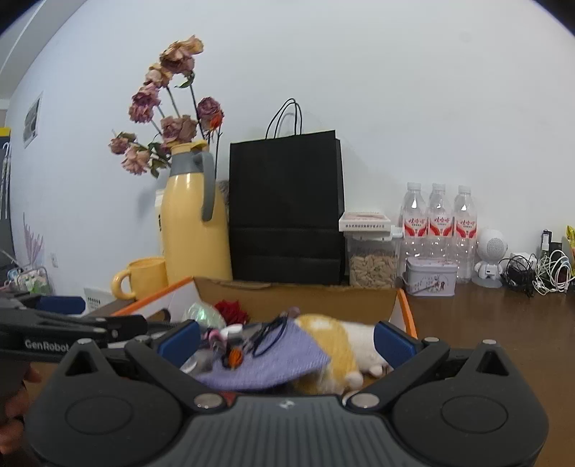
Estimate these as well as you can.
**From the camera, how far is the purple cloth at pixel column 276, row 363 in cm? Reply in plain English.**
The photo places the purple cloth at pixel column 276, row 363 at a depth of 18.8 cm.

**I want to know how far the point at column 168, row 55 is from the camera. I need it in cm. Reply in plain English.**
The range from the camera to the point at column 168, row 55 is 33.9 cm.

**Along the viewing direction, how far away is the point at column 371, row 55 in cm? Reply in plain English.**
The camera is separated from the point at column 371, row 55 by 50.6 cm.

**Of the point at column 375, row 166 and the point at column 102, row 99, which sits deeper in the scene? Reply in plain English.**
Comparing how far the point at column 375, row 166 and the point at column 102, row 99 are from the camera, the farther is the point at column 102, row 99.

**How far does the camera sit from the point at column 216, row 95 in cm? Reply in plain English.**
The z-distance from the camera to the point at column 216, row 95 is 65.2 cm.

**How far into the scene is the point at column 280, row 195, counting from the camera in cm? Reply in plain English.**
Looking through the camera, the point at column 280, row 195 is about 56.1 cm away.

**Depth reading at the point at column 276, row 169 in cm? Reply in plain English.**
The point at column 276, row 169 has a depth from the camera of 55.3 cm.

